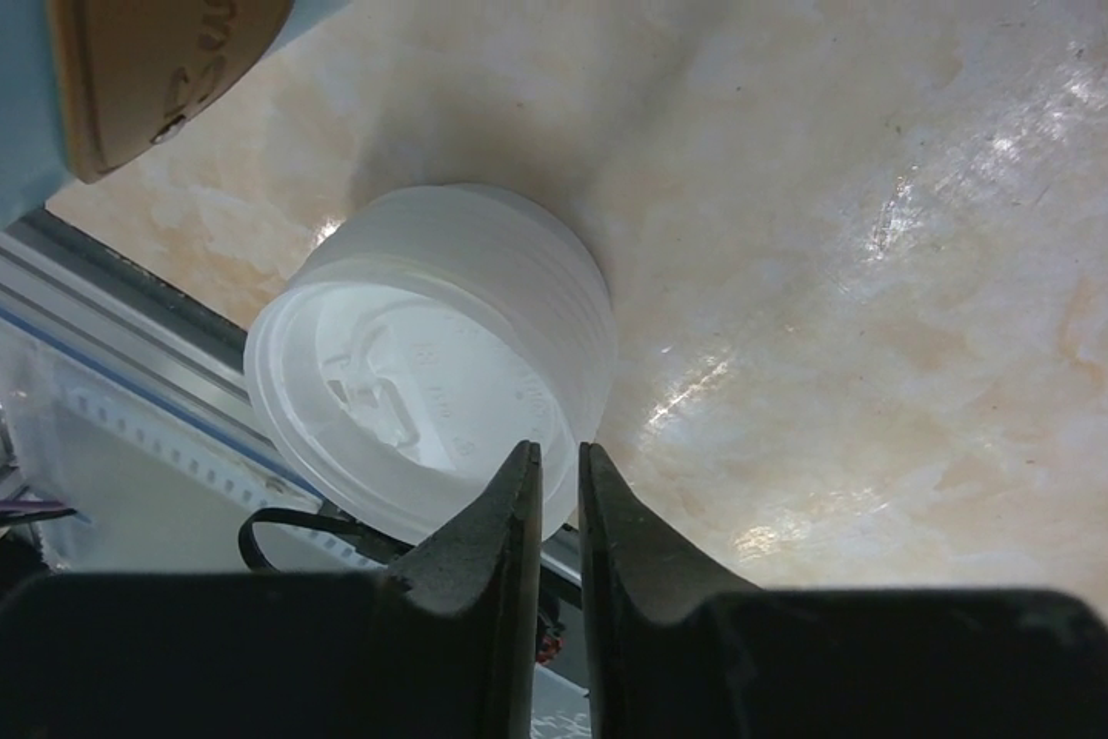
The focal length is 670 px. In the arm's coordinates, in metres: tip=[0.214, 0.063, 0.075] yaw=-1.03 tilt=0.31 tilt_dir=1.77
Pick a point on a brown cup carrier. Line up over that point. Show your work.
Brown cup carrier: pixel (151, 54)
Spot straight below the gripper: (585, 389)
Error right in the image: about -0.034 m
Error up in the image: about 0.094 m
Image right, in the arm's axes = (cos(yaw), sin(yaw)) = (cos(-1.03), sin(-1.03)) = (0.515, -0.857)
Image up, in the arm's axes = (-sin(yaw), cos(yaw)) = (0.857, 0.515)
Move = error right * image right + error up * image up = -0.034 * (0.515, -0.857) + 0.094 * (0.857, 0.515) = (0.063, 0.078) m
New position = tip + move = (0.214, 0.063) + (0.063, 0.078) = (0.277, 0.141) m
Length of the move = sqrt(0.063^2 + 0.078^2) = 0.100 m
Lined up to begin with (within 0.02 m)? 0.100 >= 0.02, so no
